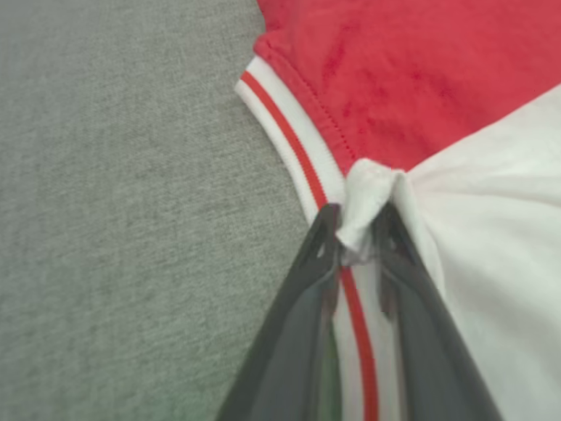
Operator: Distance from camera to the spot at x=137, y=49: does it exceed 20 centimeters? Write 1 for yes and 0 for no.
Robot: 0
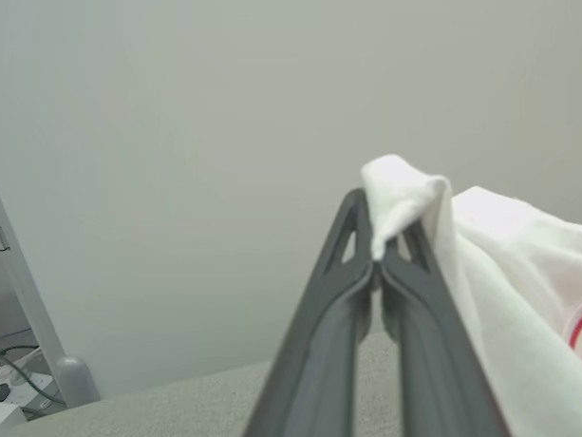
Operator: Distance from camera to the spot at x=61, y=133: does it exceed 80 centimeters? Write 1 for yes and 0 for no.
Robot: 0
